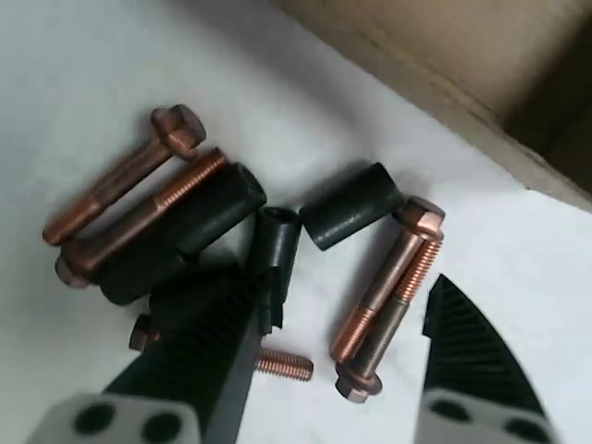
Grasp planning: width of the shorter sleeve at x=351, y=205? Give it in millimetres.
17 mm
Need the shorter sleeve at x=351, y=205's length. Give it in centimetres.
3.3 cm
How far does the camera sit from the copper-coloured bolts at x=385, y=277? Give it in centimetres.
15.3 cm
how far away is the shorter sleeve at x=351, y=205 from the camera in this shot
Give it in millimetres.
137 mm
